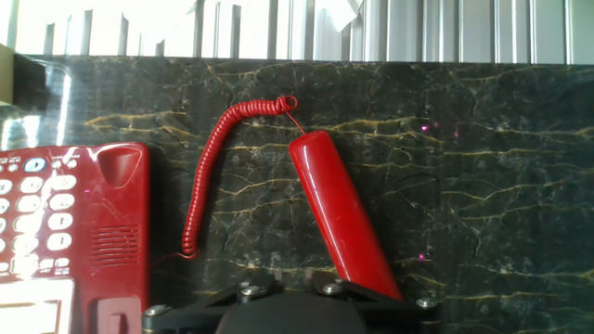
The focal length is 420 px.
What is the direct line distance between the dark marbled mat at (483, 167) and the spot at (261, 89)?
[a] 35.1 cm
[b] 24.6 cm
[b]

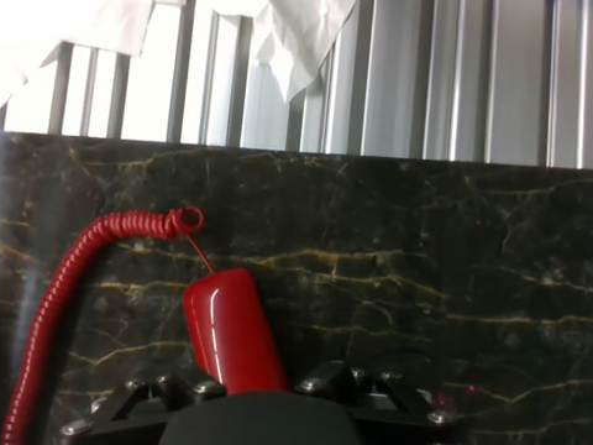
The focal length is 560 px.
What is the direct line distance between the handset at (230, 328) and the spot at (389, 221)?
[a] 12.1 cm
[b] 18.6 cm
[a]

